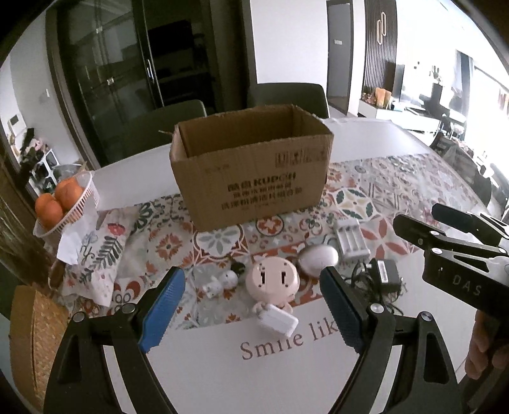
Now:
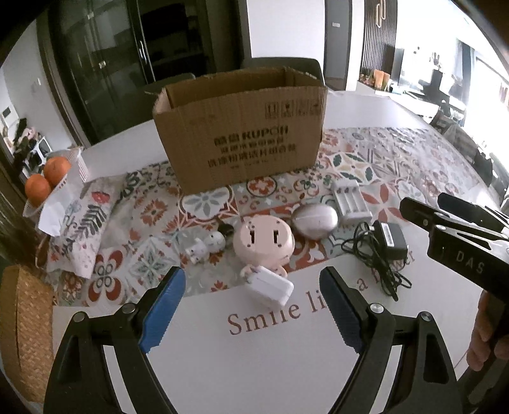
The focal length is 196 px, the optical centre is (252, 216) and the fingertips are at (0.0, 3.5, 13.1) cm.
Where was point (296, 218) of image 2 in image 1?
[301, 259]
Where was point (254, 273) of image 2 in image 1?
[265, 310]
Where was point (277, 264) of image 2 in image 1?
[284, 302]
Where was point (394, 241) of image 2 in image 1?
[389, 277]
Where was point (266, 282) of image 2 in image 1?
[275, 318]
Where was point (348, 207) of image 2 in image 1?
[348, 246]
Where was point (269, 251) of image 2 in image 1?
[277, 291]
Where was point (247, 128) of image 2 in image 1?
[258, 175]
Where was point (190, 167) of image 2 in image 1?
[204, 209]
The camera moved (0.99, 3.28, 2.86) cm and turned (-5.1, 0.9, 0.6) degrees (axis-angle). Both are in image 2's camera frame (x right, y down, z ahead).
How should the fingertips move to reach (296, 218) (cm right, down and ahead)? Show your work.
Match in image 1: (301, 259)
Lens distortion: too large to triangulate
Depth ≈ 23.9 cm
Right of the camera = (x − centre x) × depth / focal length = (296 − 252) × 23.9 / 196 = 5.4 cm
Down from the camera = (y − centre y) × depth / focal length = (218 − 216) × 23.9 / 196 = 0.2 cm
From the fingertips = (right, down, depth) − fingertips = (5.4, 0.2, 23.9) − (0.0, 3.5, 13.1) = (5.4, -3.3, 10.8) cm
Between the fingers? no
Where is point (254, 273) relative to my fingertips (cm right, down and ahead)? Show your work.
Match in image 1: (265, 310)
Lens distortion: too large to triangulate
Depth ≈ 18.1 cm
Right of the camera = (x − centre x) × depth / focal length = (254 − 252) × 18.1 / 196 = 0.2 cm
Down from the camera = (y − centre y) × depth / focal length = (273 − 216) × 18.1 / 196 = 5.3 cm
From the fingertips = (right, down, depth) − fingertips = (0.2, 5.3, 18.1) − (0.0, 3.5, 13.1) = (0.2, 1.8, 5.0) cm
Between the fingers? no
